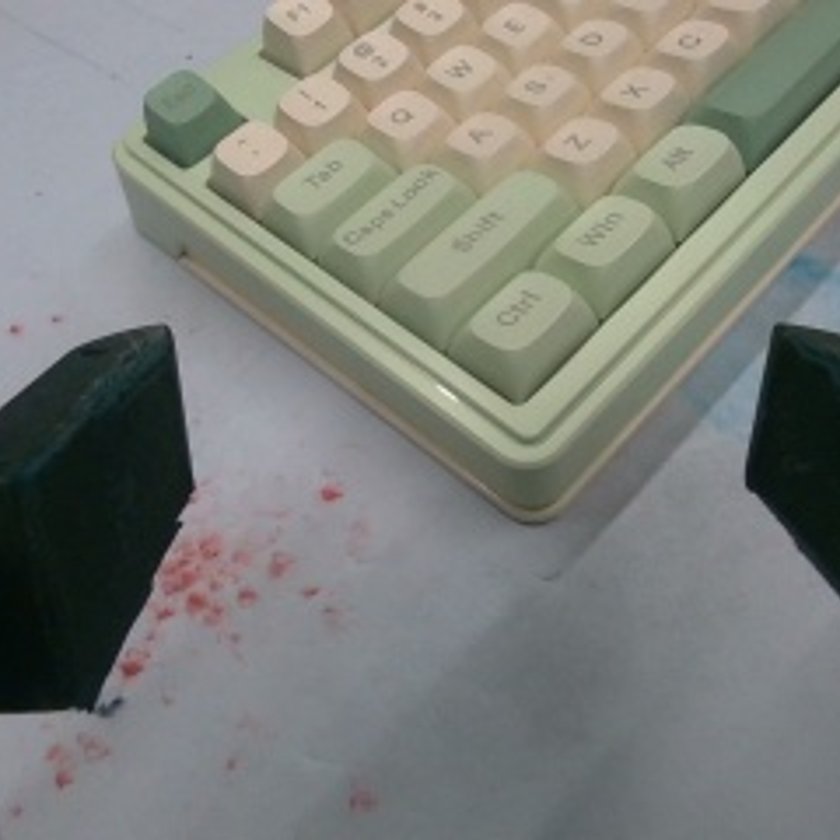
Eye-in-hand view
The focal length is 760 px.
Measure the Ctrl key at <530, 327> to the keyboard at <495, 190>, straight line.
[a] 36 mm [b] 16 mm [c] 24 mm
a
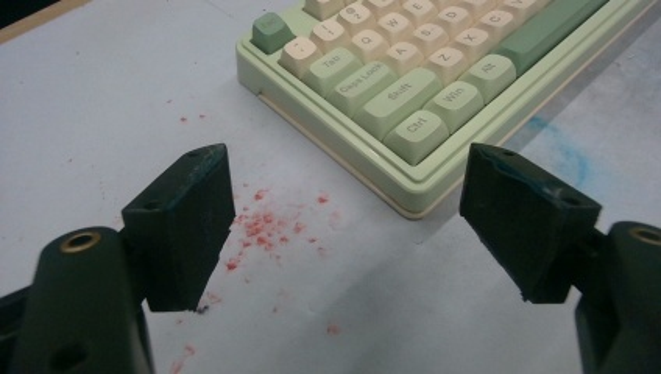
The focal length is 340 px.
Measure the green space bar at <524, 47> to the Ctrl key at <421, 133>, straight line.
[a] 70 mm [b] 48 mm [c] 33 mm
a
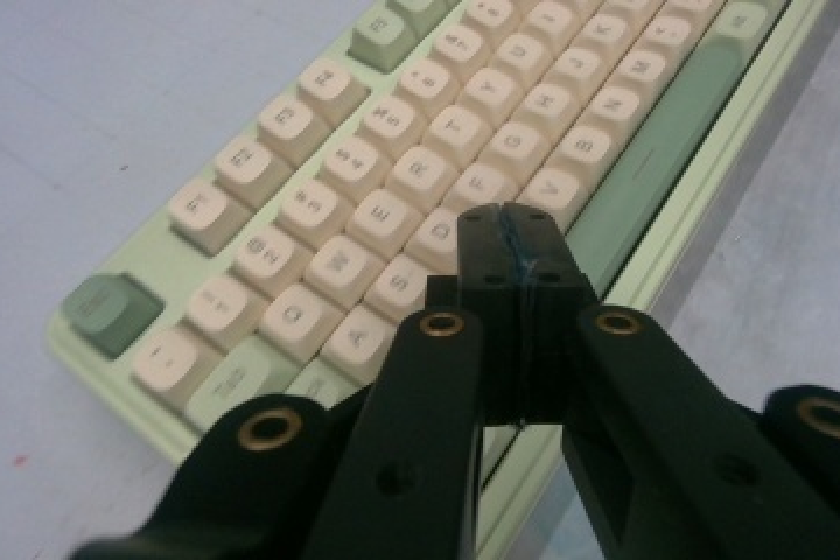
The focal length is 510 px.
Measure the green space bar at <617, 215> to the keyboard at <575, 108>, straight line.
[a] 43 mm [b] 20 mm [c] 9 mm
a
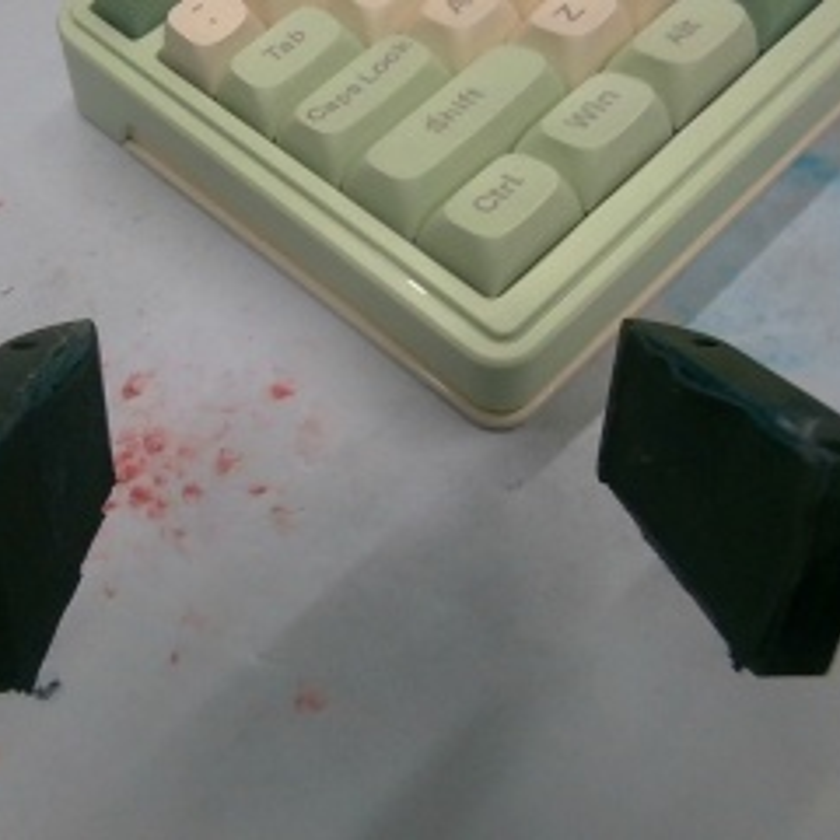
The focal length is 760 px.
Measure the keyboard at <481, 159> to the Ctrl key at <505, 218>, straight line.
16 mm
